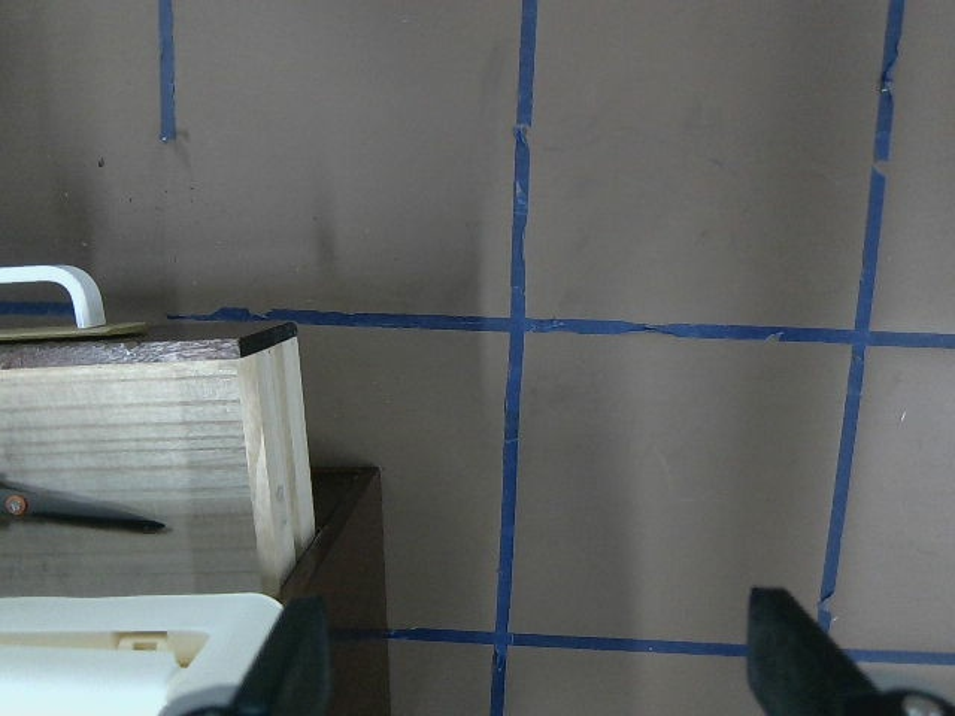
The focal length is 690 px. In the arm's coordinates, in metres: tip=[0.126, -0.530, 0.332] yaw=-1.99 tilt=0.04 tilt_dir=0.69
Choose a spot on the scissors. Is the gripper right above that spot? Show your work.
Scissors: pixel (24, 503)
Spot straight below the gripper: (516, 395)
Gap right in the picture ≈ -0.274 m
Gap up in the picture ≈ -0.038 m
Picture right, in the arm's axes = (cos(yaw), sin(yaw)) = (cos(-1.99), sin(-1.99)) = (-0.407, -0.913)
Picture up, in the arm's axes = (-sin(yaw), cos(yaw)) = (0.913, -0.407)
Move = gap right × picture right + gap up × picture up = -0.274 × (-0.407, -0.913) + (-0.038) × (0.913, -0.407) = (0.077, 0.266) m
Goal = tip + move = (0.126, -0.530) + (0.077, 0.266) = (0.203, -0.264) m
Distance to move = √(0.077² + 0.266²) = 0.277 m
Lined up (within 0.02 m)? 0.277 ≥ 0.02, so no
